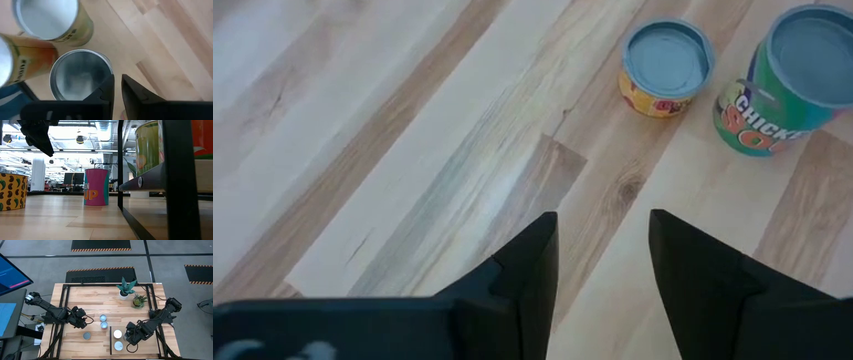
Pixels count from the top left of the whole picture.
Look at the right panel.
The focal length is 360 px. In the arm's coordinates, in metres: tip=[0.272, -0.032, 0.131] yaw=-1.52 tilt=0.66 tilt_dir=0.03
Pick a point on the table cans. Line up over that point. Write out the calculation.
Table cans: at (666, 67)
Where the gripper would land: (582, 256)
Gap right in the image: about 0.061 m
Gap up in the image: about 0.128 m
Image right, in the arm's axes = (cos(yaw), sin(yaw)) = (cos(-1.52), sin(-1.52)) = (0.051, -0.999)
Image up, in the arm's axes = (-sin(yaw), cos(yaw)) = (0.999, 0.051)
Move = gap right * image right + gap up * image up = 0.061 * (0.051, -0.999) + 0.128 * (0.999, 0.051) = (0.131, -0.054) m
Target = tip + move = (0.272, -0.032) + (0.131, -0.054) = (0.403, -0.086) m
Distance to move = sqrt(0.131^2 + (-0.054)^2) = 0.142 m
Lined up already (within 0.02 m)? 0.142 >= 0.02, so no
